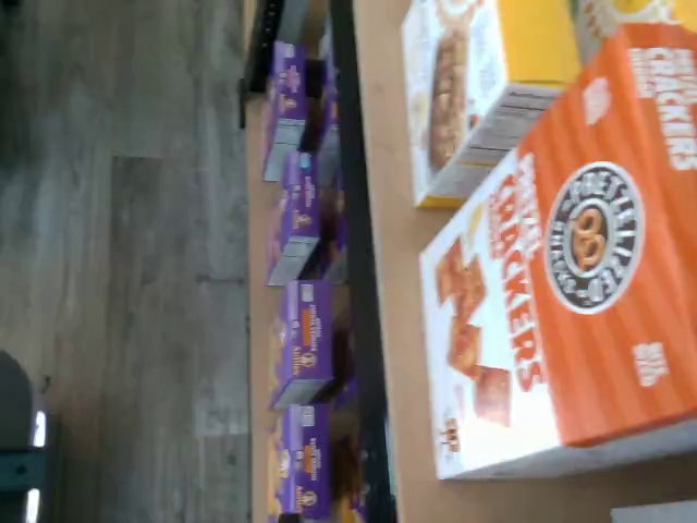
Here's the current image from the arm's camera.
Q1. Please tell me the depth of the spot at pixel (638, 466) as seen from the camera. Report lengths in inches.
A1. About 15.7 inches.

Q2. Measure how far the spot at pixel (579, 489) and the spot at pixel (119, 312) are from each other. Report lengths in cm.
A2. About 86.9 centimetres.

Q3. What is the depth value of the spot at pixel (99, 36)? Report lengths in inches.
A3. About 50.3 inches.

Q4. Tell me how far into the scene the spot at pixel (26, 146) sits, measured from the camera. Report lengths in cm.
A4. About 115.1 centimetres.

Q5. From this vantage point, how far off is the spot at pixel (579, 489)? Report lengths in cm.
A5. About 38.7 centimetres.

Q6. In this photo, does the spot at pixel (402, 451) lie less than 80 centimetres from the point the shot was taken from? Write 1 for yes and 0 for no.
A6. 1

